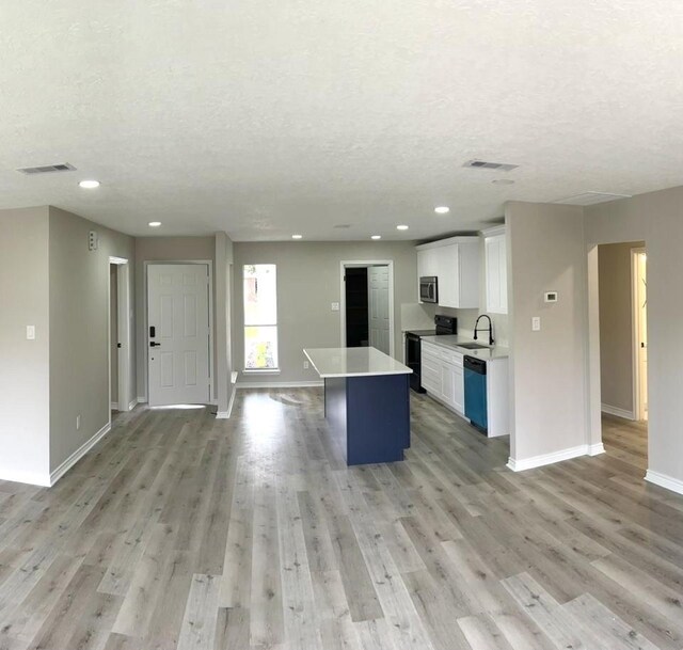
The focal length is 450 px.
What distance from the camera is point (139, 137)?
2209 mm

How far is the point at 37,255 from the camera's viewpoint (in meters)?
3.75

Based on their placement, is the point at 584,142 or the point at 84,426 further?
the point at 84,426

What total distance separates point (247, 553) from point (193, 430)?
2.75 m

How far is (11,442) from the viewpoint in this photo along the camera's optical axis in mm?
3824

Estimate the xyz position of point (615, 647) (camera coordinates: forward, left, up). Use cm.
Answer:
(194, -118, -139)

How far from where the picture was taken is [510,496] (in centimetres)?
341

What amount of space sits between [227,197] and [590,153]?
2577 millimetres

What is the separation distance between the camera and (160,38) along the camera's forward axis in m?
1.39

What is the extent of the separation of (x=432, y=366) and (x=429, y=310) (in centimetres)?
152

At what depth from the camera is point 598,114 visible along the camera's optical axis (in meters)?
2.01

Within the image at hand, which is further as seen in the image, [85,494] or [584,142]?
[85,494]

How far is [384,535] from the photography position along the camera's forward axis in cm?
289

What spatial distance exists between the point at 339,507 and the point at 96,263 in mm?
3622

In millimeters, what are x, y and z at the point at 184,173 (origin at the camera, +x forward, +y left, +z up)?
(2875, 1008, 970)

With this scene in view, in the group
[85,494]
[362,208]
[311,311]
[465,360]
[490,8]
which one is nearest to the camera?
[490,8]

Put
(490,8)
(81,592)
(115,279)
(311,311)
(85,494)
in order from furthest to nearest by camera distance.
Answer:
(311,311)
(115,279)
(85,494)
(81,592)
(490,8)

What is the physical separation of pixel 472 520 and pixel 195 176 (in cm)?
296

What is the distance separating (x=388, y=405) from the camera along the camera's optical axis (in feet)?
13.5

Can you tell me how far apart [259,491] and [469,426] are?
8.71 ft

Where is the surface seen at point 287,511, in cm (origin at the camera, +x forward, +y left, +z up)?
(322, 39, -134)

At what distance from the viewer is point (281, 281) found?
7250mm
